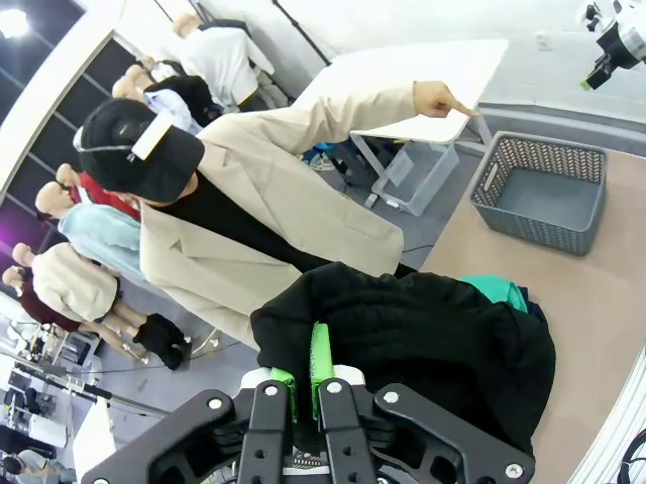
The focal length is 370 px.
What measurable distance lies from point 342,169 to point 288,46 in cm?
143.1

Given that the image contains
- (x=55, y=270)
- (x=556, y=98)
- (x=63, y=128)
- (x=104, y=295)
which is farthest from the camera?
(x=63, y=128)

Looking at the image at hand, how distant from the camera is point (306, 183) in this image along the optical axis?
2.652 ft

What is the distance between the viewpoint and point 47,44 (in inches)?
128.13

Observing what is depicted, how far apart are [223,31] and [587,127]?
289.1 cm

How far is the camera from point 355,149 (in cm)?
244.5

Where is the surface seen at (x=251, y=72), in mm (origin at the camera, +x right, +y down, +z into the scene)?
(-648, -1568, 3038)

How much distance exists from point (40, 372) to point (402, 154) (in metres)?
2.452

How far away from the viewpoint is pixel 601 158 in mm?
638

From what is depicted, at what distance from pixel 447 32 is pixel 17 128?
492.1cm

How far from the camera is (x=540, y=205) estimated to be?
800 mm

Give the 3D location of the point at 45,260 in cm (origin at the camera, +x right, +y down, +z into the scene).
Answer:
(-211.5, 12.2, 223.1)

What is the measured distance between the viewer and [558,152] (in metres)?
0.730

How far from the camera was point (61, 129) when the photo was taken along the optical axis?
3.823 metres

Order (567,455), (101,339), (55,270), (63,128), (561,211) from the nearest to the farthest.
(567,455), (561,211), (55,270), (63,128), (101,339)

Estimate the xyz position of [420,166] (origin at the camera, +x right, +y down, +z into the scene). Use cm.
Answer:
(65.2, -52.3, 236.8)

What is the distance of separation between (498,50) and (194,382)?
3.004 meters

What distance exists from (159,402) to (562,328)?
3278 mm

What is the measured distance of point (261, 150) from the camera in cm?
76.0

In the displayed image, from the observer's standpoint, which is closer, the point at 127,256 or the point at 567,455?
the point at 567,455

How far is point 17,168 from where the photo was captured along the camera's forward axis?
347.7 cm

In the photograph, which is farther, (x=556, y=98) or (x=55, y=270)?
(x=55, y=270)

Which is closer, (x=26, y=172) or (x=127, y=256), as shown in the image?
(x=127, y=256)
